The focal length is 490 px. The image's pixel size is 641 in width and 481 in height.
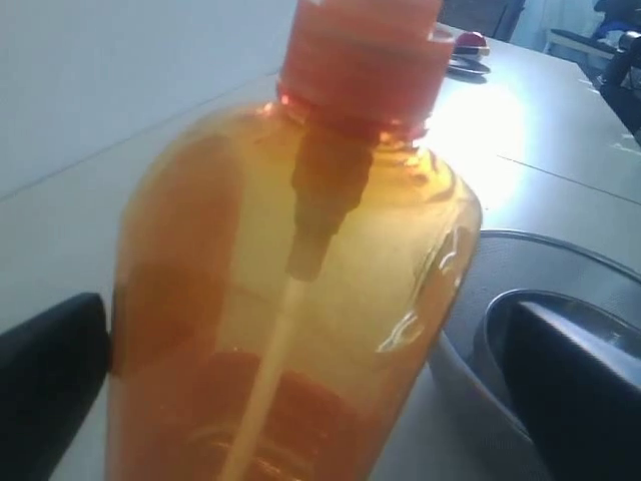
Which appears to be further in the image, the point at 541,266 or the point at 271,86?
the point at 271,86

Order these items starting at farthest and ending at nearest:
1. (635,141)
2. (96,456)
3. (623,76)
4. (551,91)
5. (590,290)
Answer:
1. (623,76)
2. (551,91)
3. (635,141)
4. (590,290)
5. (96,456)

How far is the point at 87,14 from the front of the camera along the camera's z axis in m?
0.41

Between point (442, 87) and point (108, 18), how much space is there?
71.7 centimetres

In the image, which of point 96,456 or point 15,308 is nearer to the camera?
point 96,456

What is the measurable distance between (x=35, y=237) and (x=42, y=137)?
0.10 meters

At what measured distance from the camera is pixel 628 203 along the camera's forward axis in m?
0.68

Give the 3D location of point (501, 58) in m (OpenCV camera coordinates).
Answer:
(0.520, -0.452, 1.410)

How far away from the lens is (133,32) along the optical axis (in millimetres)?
466

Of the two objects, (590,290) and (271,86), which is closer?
(590,290)

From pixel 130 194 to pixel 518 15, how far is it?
3.29 metres

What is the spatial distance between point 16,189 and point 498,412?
0.39 m

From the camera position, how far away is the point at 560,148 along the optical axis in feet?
2.71

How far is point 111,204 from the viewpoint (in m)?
0.42

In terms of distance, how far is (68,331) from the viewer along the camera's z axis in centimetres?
9.0

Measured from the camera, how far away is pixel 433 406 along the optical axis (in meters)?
0.32

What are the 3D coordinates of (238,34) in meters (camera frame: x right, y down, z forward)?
(-0.105, -0.244, 0.659)

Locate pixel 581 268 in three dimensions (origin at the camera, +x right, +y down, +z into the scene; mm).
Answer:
(207, 39, 392)

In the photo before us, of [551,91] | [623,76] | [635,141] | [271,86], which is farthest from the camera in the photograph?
[623,76]

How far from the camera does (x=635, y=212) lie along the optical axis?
2.158 ft

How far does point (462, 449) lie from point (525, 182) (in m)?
0.45

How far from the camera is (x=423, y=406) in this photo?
0.32 m

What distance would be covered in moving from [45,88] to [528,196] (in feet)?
1.76
